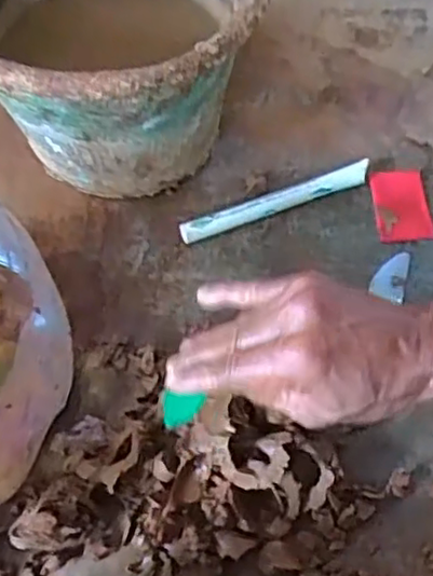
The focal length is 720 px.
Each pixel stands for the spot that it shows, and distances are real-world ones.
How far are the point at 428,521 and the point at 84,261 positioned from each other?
0.336 m

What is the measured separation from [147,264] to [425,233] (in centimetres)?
23.6

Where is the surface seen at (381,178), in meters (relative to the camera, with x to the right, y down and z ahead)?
(0.143, -0.094, 0.622)

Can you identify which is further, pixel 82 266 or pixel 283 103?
pixel 283 103

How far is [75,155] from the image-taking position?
23.34 inches

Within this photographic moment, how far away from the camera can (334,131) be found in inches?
26.23

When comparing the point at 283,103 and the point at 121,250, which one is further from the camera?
the point at 283,103

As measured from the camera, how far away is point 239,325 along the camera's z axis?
16.59 inches

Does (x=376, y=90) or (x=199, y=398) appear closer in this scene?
(x=199, y=398)

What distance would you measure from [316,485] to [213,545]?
0.079m

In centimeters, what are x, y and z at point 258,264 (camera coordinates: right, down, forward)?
(3.5, -1.8, 59.6)

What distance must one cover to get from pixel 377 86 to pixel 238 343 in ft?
1.303

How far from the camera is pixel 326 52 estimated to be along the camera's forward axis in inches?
28.86

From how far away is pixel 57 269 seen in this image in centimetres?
59.8

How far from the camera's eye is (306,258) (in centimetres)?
60.1

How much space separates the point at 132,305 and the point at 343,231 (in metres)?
0.187

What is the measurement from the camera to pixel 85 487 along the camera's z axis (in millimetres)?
479

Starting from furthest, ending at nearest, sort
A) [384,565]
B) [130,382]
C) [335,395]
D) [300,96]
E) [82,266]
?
[300,96]
[82,266]
[130,382]
[384,565]
[335,395]

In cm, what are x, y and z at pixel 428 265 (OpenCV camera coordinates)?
(17.5, -1.8, 58.7)

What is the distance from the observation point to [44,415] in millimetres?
442

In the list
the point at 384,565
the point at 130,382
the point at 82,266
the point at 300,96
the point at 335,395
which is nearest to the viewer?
the point at 335,395

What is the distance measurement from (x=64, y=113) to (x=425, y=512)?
14.88 inches

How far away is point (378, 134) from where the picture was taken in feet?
2.179
